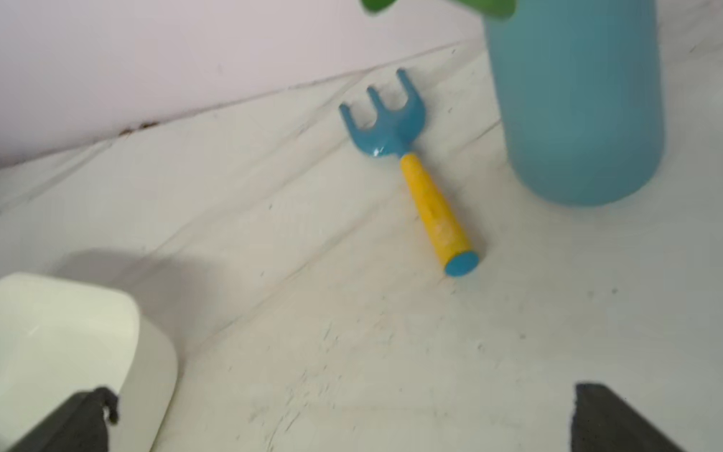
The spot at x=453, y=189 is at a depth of 38.8 centimeters.
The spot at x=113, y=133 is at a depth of 64.5 centimeters.
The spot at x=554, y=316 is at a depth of 31.7 centimeters.
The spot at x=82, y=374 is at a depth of 44.2 centimeters.
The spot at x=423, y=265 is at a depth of 36.8 centimeters.
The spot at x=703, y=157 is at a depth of 32.7 centimeters.
